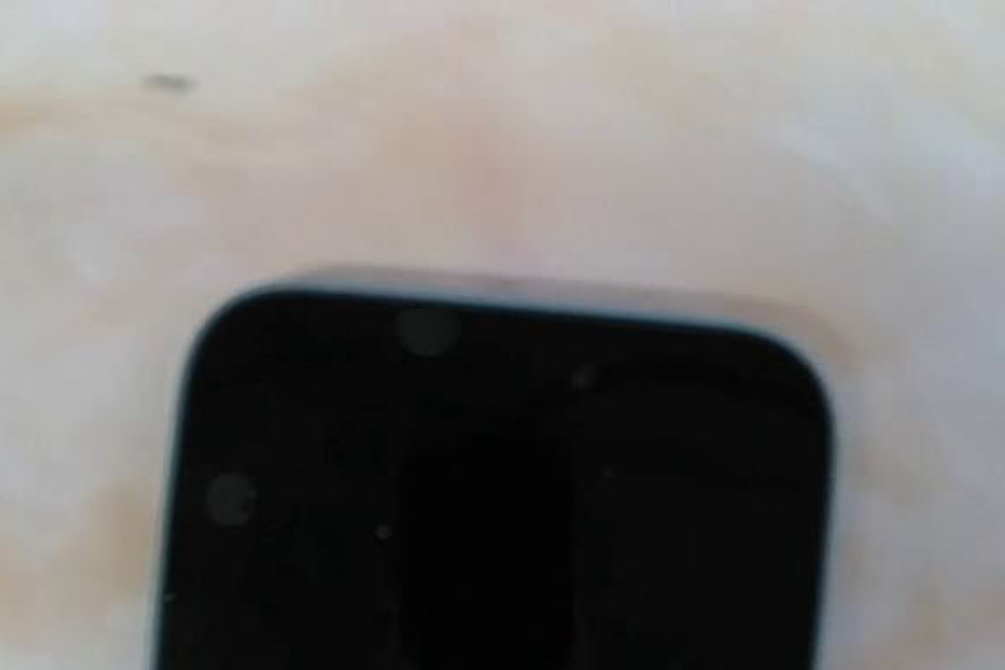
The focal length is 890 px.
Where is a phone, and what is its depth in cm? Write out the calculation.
Position in the image: (491, 574)
Edge pixels: (165, 552), (817, 608)
Size in the image = √((817 - 165)² + (608 - 552)²) = 654 px
True size ≈ 7.4 cm
Distance from the camera = focal length × true size / size in the image = 890 × 7.4 / 654 = 10.1 cm
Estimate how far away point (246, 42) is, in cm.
10.7
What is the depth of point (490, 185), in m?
0.106
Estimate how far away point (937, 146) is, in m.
0.108
